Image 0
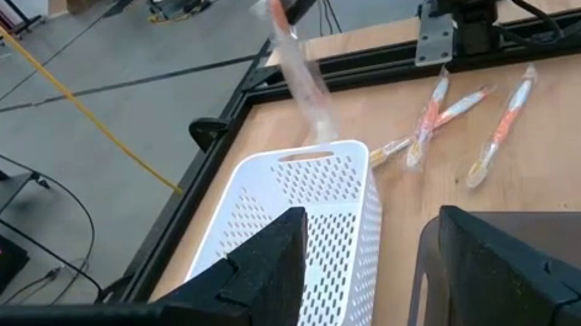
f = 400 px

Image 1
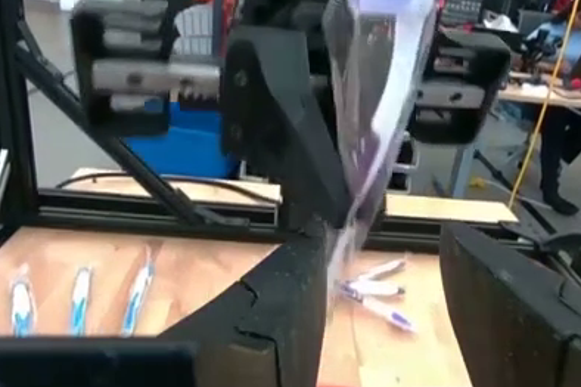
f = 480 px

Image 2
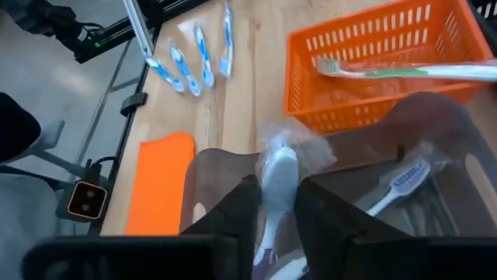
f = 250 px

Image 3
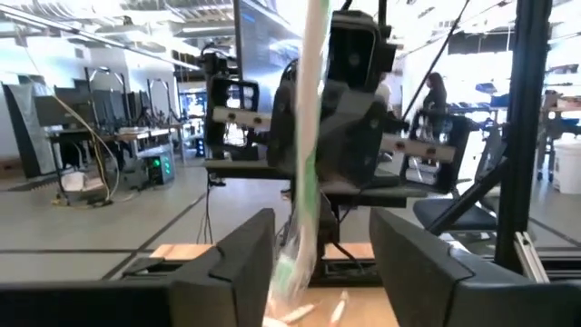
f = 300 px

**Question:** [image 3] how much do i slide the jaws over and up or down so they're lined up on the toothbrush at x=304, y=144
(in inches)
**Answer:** left by 0.2; up by 0.8

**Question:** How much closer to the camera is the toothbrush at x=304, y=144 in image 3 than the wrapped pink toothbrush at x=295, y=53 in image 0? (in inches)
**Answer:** 3.7

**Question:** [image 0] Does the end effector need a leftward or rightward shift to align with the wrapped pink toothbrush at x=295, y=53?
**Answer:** left

